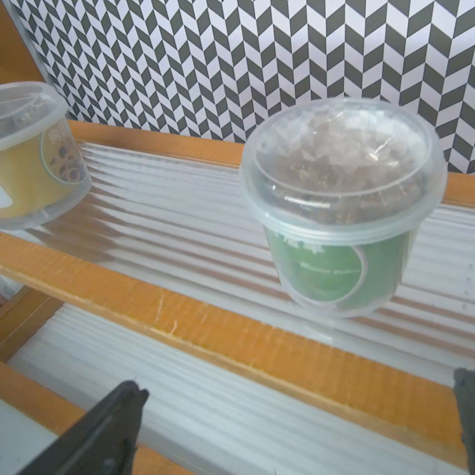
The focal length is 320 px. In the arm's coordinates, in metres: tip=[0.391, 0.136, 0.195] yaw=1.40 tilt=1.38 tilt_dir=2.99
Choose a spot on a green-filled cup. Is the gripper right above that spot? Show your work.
Green-filled cup: pixel (344, 165)
Spot straight below the gripper: (293, 419)
Gap right in the picture ≈ 0.023 m
Gap up in the picture ≈ 0.056 m
Picture right, in the arm's axes = (cos(yaw), sin(yaw)) = (cos(1.40), sin(1.40)) = (0.170, 0.985)
Picture up, in the arm's axes = (-sin(yaw), cos(yaw)) = (-0.985, 0.170)
Move = gap right × picture right + gap up × picture up = 0.023 × (0.170, 0.985) + 0.056 × (-0.985, 0.170) = (-0.051, 0.032) m
New position = tip + move = (0.391, 0.136) + (-0.051, 0.032) = (0.340, 0.168) m
Distance to move = √((-0.051)² + 0.032²) = 0.060 m
Lined up (within 0.02 m)? 0.060 ≥ 0.02, so no
